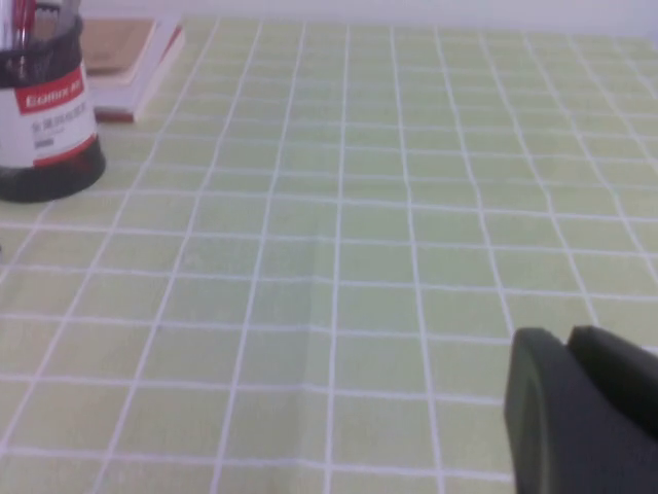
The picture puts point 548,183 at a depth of 448 millimeters.
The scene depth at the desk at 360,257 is 378 millimeters.
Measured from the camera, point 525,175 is 456 millimeters away.
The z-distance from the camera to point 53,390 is 296 millimeters.
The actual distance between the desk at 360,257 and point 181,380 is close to 133 millimeters.
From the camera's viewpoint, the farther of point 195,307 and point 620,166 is point 620,166.
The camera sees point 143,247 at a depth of 382 millimeters.
